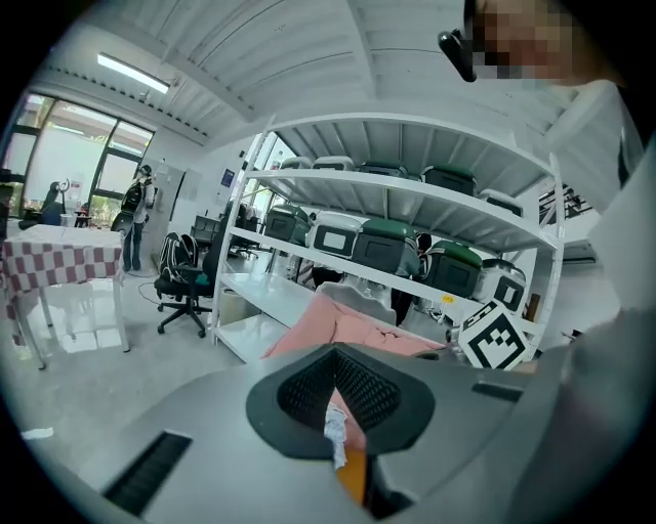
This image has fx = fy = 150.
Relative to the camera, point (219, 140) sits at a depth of seven feet.
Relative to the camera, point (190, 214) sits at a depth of eight feet.
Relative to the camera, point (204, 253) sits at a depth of nine feet.
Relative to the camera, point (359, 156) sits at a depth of four feet.
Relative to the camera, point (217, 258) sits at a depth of four feet.
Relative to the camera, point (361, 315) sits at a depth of two feet.
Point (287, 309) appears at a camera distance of three feet.
